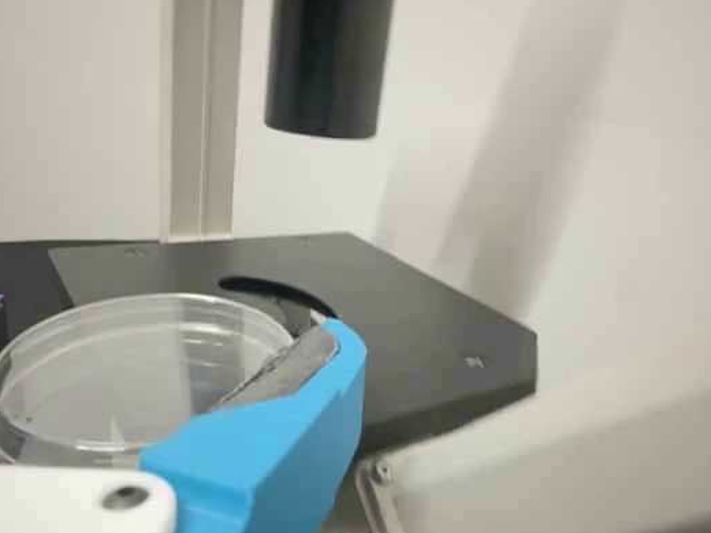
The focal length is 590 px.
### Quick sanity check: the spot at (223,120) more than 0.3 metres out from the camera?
Yes

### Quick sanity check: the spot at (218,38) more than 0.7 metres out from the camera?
No

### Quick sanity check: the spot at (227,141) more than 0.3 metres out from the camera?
Yes

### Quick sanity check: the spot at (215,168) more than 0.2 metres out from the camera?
Yes

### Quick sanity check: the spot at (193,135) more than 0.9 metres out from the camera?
No

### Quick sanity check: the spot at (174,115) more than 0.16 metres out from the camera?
Yes

